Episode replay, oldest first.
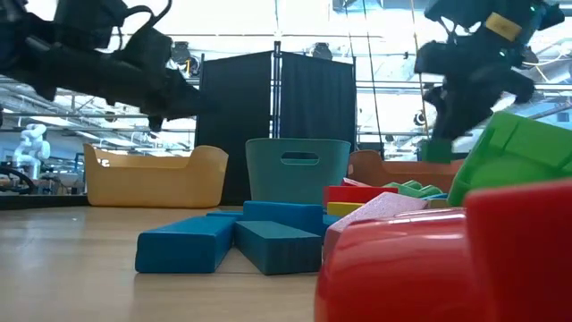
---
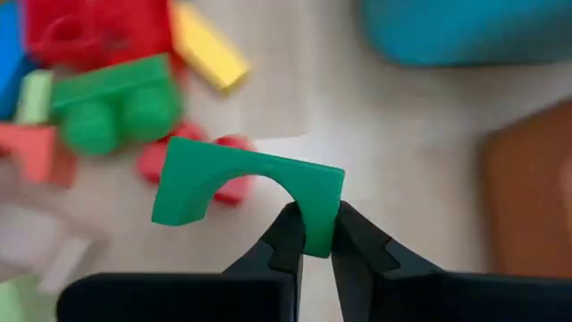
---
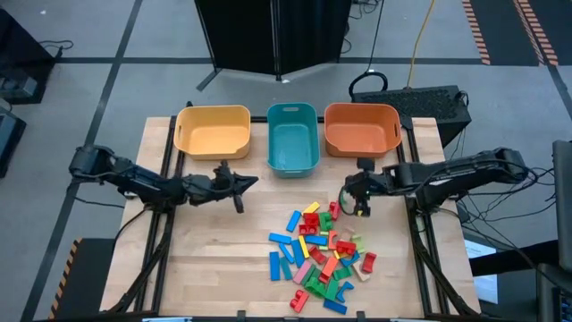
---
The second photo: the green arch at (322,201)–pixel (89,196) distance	162 mm.
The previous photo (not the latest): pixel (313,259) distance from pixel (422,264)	150 mm.
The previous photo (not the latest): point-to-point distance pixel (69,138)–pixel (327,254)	146 mm.
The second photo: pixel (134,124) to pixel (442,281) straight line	156 mm.
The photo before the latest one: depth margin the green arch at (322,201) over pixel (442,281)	54 mm.
